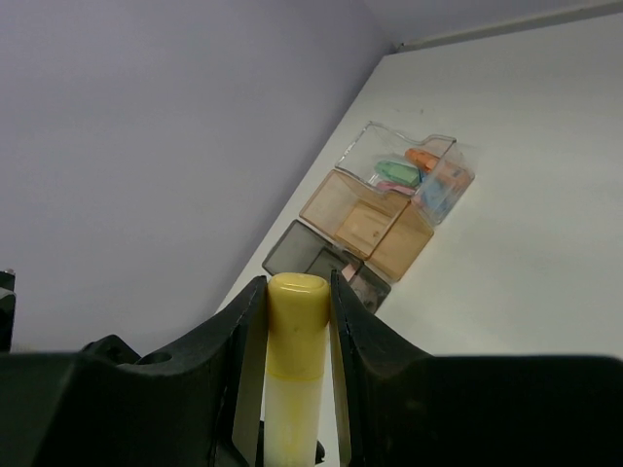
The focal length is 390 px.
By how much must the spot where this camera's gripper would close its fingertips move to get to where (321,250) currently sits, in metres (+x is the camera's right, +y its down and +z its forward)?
(0.017, 0.001, 0.406)

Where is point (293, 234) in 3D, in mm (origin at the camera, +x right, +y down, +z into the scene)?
(-27, -2, 529)

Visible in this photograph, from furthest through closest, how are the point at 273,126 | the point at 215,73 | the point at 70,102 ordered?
the point at 273,126, the point at 215,73, the point at 70,102

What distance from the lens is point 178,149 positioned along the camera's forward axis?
597 millimetres

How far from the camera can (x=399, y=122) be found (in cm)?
59.4

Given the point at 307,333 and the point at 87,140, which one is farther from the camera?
the point at 87,140

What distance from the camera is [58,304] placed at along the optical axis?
0.566 m

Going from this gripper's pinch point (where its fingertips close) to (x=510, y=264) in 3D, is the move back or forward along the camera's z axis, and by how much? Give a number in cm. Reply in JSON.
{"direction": "forward", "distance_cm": 21.3}

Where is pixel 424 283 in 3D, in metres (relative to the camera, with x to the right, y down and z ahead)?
(0.120, 0.051, 0.415)

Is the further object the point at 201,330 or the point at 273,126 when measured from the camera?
the point at 273,126

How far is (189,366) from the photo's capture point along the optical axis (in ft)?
0.222

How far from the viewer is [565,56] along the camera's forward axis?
444 mm

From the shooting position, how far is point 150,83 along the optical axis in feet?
1.816

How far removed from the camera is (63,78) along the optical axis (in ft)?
1.640

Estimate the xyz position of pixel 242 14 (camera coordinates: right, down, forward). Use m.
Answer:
(-0.110, -0.346, 0.594)

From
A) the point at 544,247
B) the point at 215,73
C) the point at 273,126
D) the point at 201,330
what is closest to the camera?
the point at 201,330

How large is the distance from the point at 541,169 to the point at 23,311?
0.690 m

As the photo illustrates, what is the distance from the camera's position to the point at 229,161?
0.644m

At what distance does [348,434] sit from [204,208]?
61.0cm

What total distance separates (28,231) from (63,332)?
6.43 inches

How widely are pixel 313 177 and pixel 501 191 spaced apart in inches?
13.30

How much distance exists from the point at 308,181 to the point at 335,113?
0.151m

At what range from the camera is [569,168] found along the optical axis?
14.58 inches

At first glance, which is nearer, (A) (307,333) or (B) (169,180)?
(A) (307,333)

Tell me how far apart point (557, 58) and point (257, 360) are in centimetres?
51.9

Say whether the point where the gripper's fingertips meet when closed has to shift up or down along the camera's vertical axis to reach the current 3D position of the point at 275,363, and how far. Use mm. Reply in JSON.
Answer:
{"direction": "down", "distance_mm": 29}

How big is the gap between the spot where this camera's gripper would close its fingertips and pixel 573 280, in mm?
281
